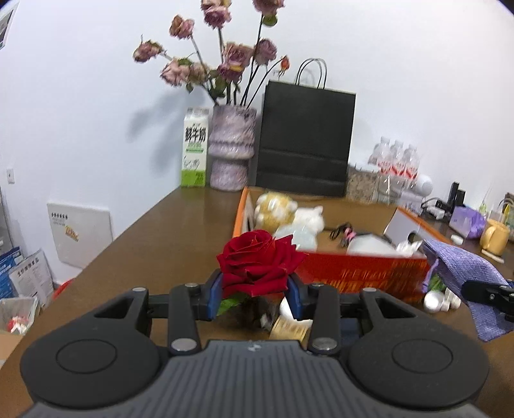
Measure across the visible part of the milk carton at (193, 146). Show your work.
Physical size ~ 7.2 cm
Opposite edges: (182, 146), (207, 147)
Size in the image = sqrt((207 - 182)**2 + (147 - 146)**2) = 25 px
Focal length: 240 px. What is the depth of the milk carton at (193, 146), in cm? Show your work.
Depth = focal length * physical size / size in the image = 240 * 7.2 / 25 = 69.1 cm
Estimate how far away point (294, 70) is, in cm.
66.1
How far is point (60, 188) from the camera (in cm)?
83.0
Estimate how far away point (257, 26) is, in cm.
60.9
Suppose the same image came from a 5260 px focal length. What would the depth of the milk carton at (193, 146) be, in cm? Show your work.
Depth = focal length * physical size / size in the image = 5260 * 7.2 / 25 = 1514.9 cm
